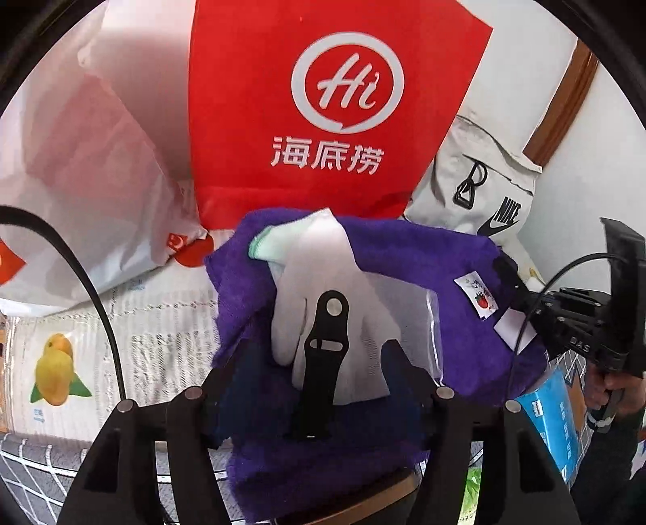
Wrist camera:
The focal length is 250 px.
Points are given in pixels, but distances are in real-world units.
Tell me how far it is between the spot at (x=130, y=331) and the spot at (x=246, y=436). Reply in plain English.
I'd say 5.1 inches.
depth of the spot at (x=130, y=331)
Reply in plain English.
I'd estimate 6.0 inches.
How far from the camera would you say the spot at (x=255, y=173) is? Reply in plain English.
About 7.4 inches from the camera.
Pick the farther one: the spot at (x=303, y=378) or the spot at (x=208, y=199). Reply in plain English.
The spot at (x=208, y=199) sits farther back.
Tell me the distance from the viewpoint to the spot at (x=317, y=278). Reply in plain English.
6.2 inches or so.
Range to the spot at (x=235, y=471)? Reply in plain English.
It's 3.6 inches away.
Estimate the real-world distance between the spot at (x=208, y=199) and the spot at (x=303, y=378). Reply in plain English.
I'd say 6.7 inches.
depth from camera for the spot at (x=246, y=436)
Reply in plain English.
The camera is 4.1 inches from the spot at (x=246, y=436).
